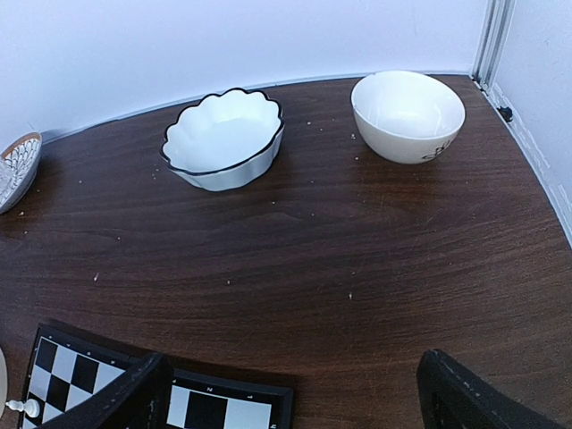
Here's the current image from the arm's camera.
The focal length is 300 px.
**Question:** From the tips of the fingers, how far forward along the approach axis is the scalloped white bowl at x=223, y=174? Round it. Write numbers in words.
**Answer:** twenty-one centimetres

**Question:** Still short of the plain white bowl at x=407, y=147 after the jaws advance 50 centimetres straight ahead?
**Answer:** no

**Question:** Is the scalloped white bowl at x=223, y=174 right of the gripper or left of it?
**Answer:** left

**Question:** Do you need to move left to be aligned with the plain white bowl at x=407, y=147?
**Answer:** no

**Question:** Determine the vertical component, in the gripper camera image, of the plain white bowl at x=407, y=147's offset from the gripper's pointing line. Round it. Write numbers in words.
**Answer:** up: four centimetres

